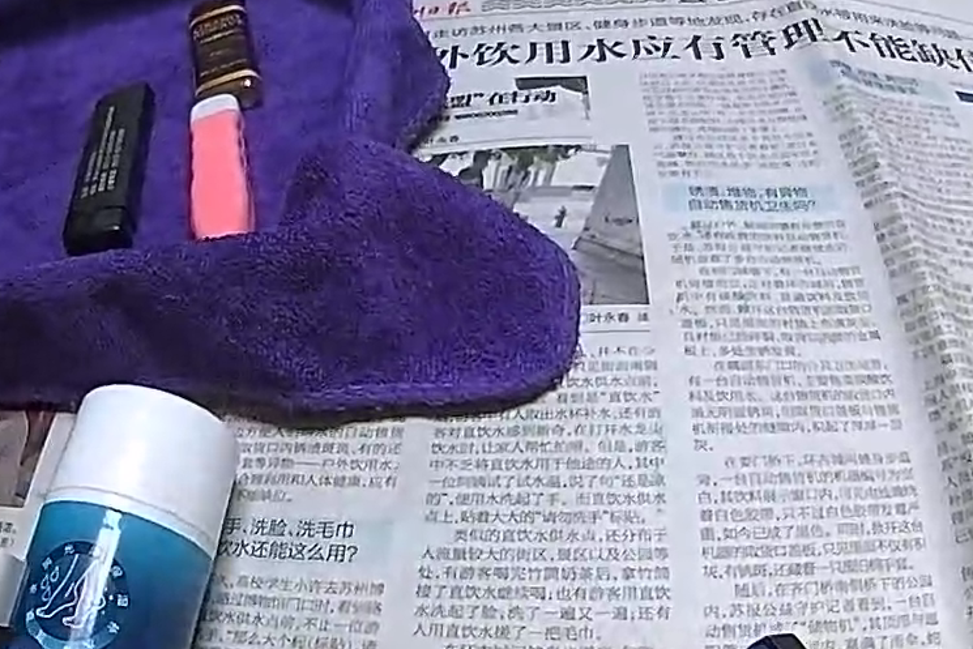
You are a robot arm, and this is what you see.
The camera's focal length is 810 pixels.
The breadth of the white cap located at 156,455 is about 3.3 cm.
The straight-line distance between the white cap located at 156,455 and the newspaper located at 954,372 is 17.2 cm.
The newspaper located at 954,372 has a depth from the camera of 15.0 cm.
